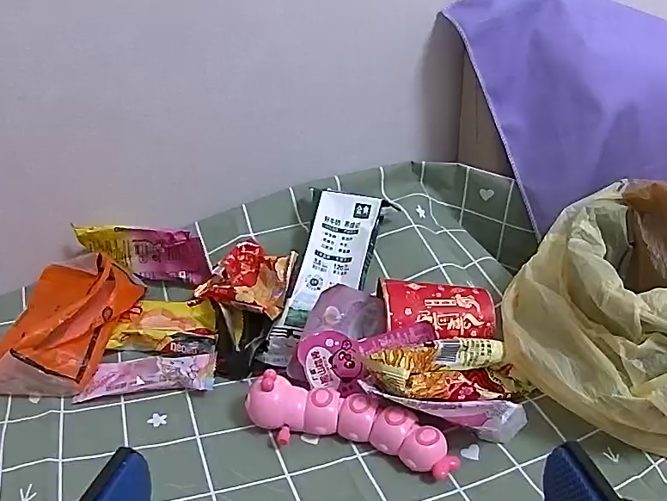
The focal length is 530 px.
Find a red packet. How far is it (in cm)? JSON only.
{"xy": [440, 312], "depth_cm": 38.4}
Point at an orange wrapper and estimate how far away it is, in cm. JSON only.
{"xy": [66, 323], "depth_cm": 36.9}
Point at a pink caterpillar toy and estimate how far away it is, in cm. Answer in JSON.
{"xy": [351, 423], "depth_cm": 33.9}
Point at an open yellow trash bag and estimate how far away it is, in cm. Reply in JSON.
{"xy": [659, 323], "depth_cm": 30.2}
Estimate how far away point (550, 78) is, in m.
0.473
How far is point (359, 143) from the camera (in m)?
0.525
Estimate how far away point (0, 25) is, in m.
0.332
